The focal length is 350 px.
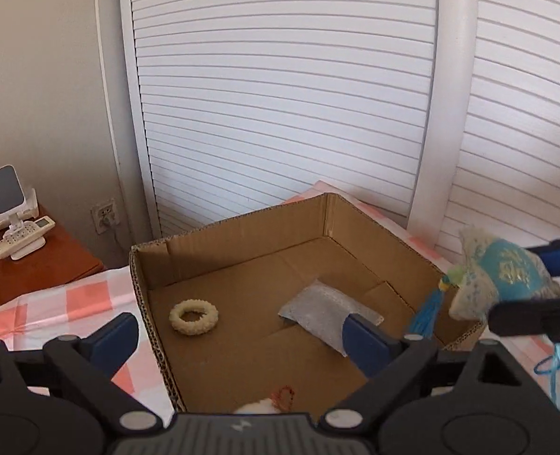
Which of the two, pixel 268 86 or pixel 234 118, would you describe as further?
pixel 234 118

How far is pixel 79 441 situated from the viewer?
0.150ft

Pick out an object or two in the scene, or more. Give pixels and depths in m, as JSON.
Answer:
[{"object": "cardboard box", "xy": [338, 219], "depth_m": 0.433}]

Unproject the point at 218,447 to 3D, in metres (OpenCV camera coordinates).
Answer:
(-0.009, 0.037, 0.050)

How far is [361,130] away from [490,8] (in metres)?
0.284

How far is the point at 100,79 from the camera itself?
773mm

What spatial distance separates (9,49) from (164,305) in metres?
0.719

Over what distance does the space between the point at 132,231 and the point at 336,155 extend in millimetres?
745

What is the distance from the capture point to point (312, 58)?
1.698ft

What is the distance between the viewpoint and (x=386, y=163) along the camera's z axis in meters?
0.528

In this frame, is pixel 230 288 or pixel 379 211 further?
pixel 379 211

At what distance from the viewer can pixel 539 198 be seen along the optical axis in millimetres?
366

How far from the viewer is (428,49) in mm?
403

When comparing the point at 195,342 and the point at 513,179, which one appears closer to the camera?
the point at 195,342

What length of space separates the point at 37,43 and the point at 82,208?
1.572 ft

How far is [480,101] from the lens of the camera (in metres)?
0.367

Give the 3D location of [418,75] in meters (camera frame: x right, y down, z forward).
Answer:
(0.199, -0.211, 0.431)

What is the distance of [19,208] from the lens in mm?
501
